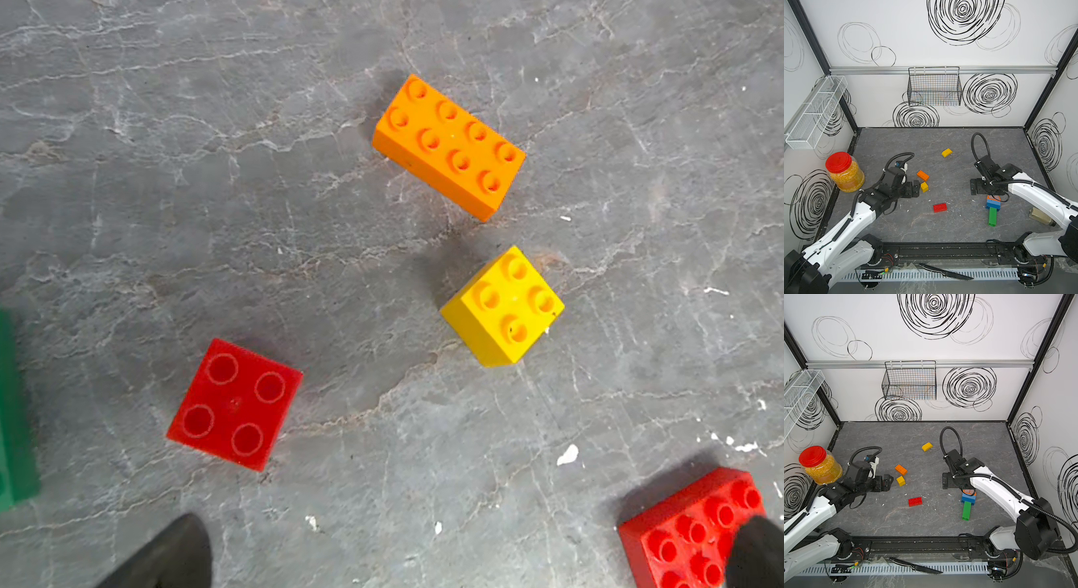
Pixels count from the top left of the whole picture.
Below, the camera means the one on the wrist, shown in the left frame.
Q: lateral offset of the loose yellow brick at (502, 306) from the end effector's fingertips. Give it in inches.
0.4 inches right
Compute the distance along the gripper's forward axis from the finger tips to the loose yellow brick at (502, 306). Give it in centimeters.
11.1 centimeters
